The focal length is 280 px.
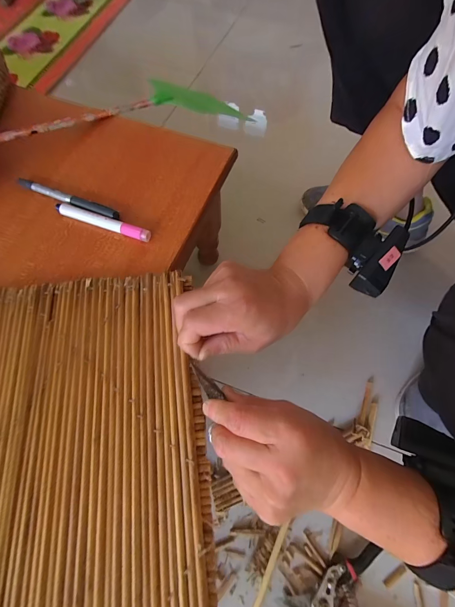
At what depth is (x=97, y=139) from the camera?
367 mm

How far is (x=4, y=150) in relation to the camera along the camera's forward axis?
0.33 metres

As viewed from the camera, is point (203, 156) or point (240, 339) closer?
point (240, 339)

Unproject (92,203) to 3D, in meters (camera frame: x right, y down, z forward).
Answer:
(-0.154, -0.114, 0.323)

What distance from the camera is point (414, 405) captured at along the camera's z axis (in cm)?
43.2

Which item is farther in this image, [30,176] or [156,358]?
[30,176]

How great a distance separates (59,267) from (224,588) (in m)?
0.46

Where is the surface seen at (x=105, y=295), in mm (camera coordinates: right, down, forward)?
(-117, -7, 273)

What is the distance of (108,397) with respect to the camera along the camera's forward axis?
0.786ft

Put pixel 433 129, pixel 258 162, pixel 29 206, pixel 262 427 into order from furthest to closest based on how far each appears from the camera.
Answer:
1. pixel 258 162
2. pixel 29 206
3. pixel 433 129
4. pixel 262 427

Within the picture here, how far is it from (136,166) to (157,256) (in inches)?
5.36

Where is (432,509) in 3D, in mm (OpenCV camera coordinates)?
(148, 148, 204)

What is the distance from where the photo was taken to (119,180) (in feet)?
1.13

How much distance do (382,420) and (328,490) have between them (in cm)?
31.6

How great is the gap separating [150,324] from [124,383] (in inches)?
2.22

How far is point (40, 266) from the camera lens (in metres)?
0.30

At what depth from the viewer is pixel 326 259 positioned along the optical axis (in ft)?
0.85

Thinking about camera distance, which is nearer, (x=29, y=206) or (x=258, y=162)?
(x=29, y=206)

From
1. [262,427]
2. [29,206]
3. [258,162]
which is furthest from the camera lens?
[258,162]

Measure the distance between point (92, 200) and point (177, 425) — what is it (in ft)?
0.88

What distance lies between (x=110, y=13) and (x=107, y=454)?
1514 mm

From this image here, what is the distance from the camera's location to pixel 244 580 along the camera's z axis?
1.259ft

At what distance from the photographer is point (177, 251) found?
30.5 centimetres
